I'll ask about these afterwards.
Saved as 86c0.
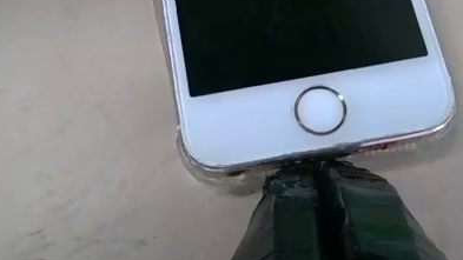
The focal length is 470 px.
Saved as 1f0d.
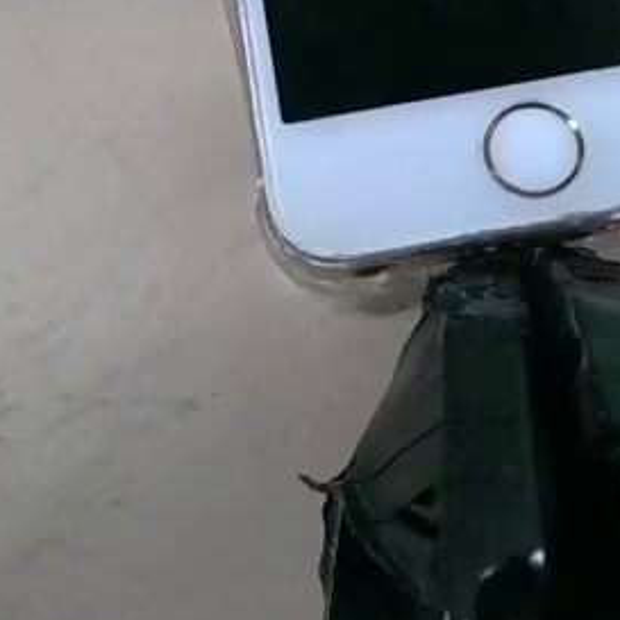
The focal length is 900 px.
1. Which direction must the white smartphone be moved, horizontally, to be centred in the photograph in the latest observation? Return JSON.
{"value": "left"}
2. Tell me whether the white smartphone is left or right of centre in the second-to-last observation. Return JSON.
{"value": "right"}
